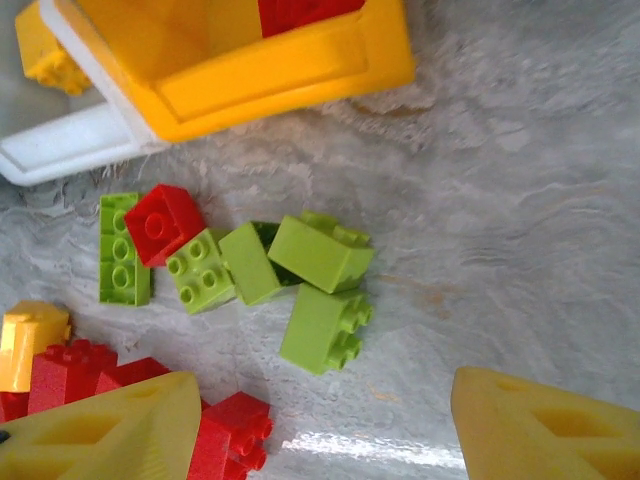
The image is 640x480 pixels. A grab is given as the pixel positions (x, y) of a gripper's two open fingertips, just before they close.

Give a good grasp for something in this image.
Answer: [[294, 193], [332, 387]]

